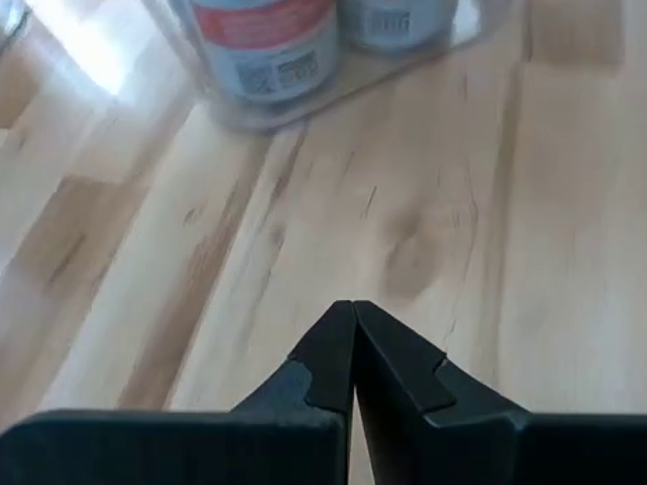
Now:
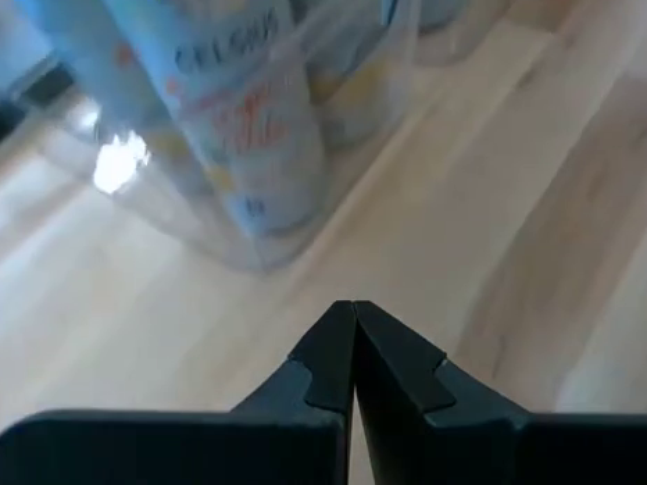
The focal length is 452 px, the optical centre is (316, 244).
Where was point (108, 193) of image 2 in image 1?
out of view
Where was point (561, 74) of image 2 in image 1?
[3, 194]
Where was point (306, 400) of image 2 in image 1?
on the gripper
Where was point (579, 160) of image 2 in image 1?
out of view
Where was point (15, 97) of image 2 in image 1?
out of view
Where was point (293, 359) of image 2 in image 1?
on the gripper
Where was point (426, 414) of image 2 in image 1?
on the gripper
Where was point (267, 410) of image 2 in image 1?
on the gripper
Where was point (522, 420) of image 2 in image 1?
on the gripper
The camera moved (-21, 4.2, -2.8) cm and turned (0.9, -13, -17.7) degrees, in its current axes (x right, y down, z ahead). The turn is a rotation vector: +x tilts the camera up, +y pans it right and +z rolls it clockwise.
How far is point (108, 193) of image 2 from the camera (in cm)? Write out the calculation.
Same point in image 1: out of view, so can't triangulate
Estimated depth ≈ 26.1 cm
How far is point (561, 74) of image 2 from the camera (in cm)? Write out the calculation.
Same point in image 1: (3, 194)
Lens distortion: small
Without the rotation = (3, 194) rotated by (-0.9, 13, 17.7) degrees = (160, 139)
Parallax in x = 160 - 561 = -401 px
Pixels from centre = 160 - 316 = -156 px
Depth = (focal length × move right - pixels from centre × move ahead) / parallax = (452 × (-21) - (-156) × (-2.8)) / (-401) = (-9492 - 436.8) / (-401) = -9928.8 / (-401) = 24.8 cm
